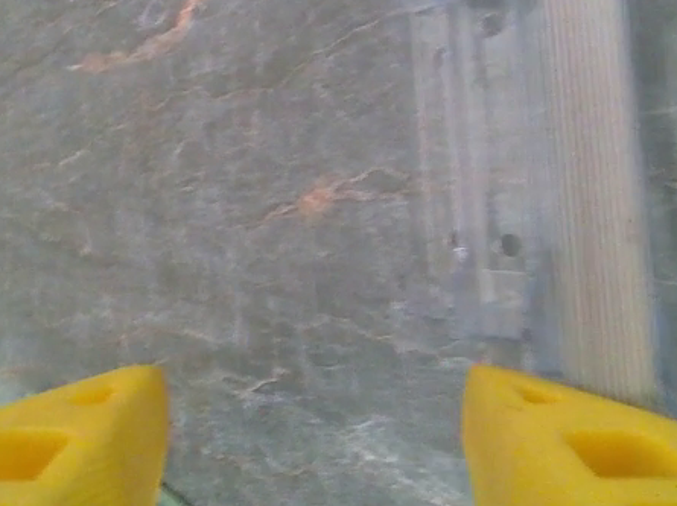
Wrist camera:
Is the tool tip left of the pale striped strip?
yes
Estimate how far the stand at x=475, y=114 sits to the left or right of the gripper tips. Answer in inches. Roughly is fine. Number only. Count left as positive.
-2
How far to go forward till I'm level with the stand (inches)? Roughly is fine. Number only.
4
